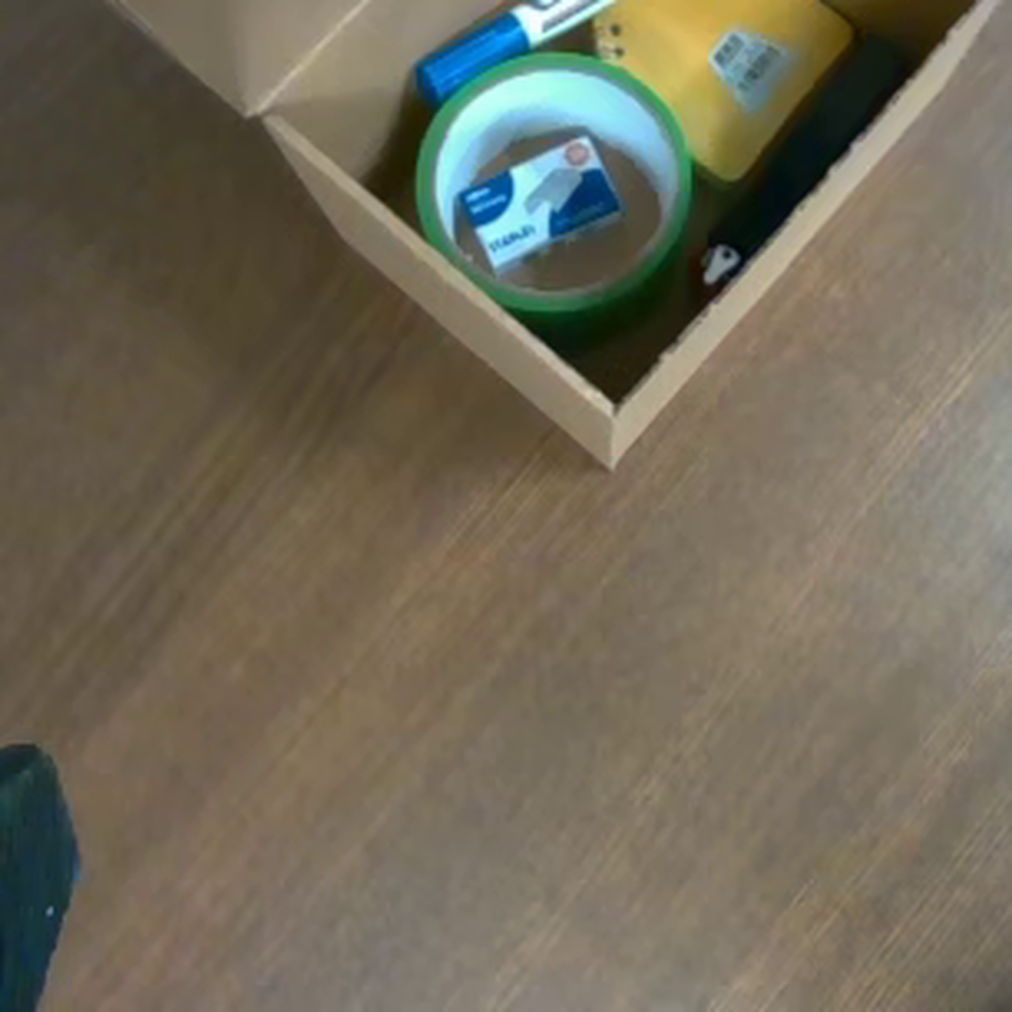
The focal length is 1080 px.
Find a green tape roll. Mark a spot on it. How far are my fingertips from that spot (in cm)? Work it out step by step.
Where the fingertips would meet: at (593, 799), depth ≈ 9.5 cm
Green tape roll: at (553, 90), depth ≈ 36.5 cm
Ahead = object depth − fingertip depth = 36.5 − 9.5 = 27.0 cm
Right of the fingertips ≈ -1.6 cm
Down from the fingertips ≈ -14.6 cm
Total distance = √(ahead² + right² + down²) = √(27.0² + (-1.6)² + (-14.6)²) = 30.7 cm
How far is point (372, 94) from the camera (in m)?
0.34
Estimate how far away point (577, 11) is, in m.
0.37
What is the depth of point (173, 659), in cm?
37.4
